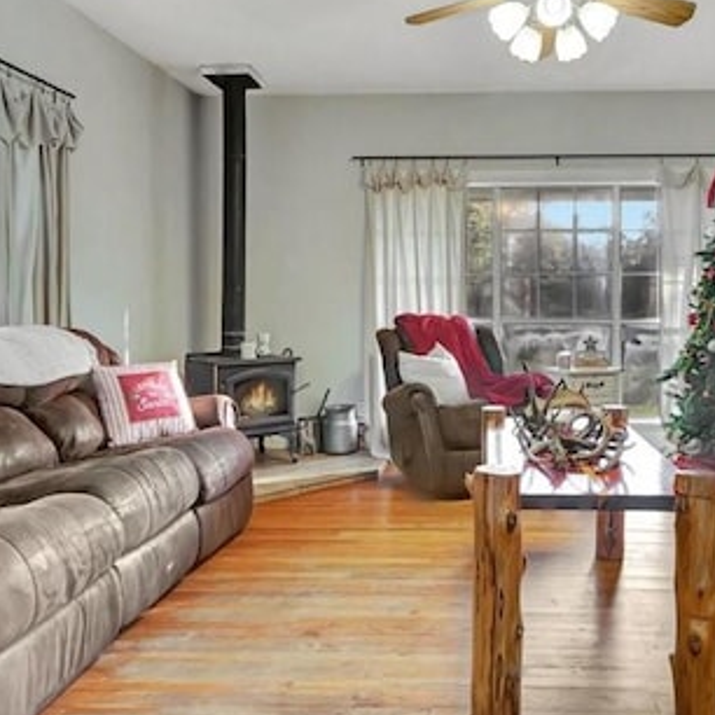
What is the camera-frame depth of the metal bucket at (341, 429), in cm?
528.1
